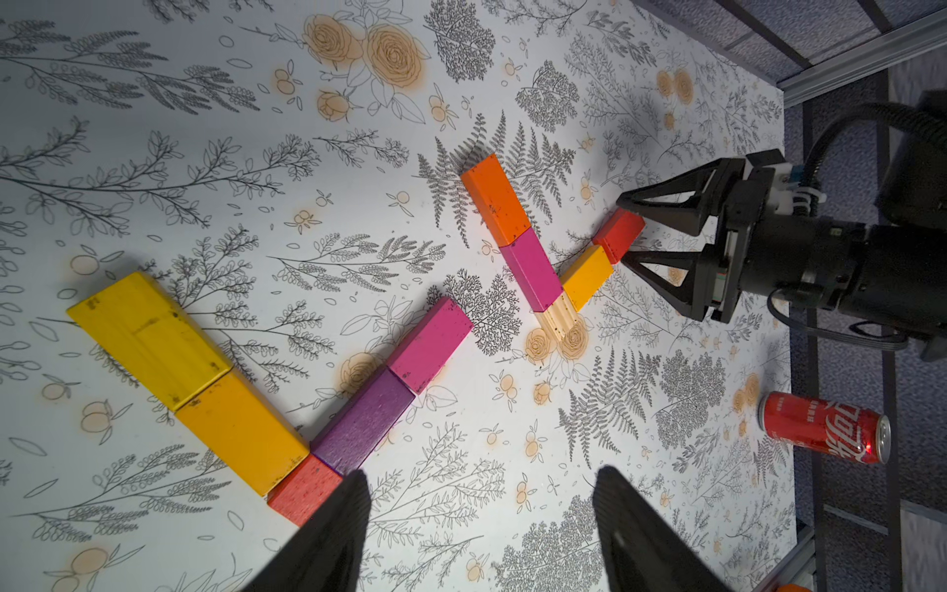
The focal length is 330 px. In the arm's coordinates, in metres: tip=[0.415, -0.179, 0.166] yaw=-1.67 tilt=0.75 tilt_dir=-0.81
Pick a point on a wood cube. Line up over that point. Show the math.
Wood cube: pixel (559, 321)
Spot straight below the gripper: (370, 396)
Gap right in the image: about 0.156 m
Gap up in the image: about 0.042 m
Image right, in the arm's axes = (cos(yaw), sin(yaw)) = (cos(-1.67), sin(-1.67)) = (-0.099, -0.995)
Image up, in the arm's axes = (-sin(yaw), cos(yaw)) = (0.995, -0.099)
Move = gap right * image right + gap up * image up = 0.156 * (-0.099, -0.995) + 0.042 * (0.995, -0.099) = (0.026, -0.159) m
Target = tip + move = (0.415, -0.179) + (0.026, -0.159) = (0.441, -0.338) m
Length of the move = sqrt(0.026^2 + (-0.159)^2) = 0.161 m
Lined up before moving (within 0.02 m)? 0.161 >= 0.02, so no
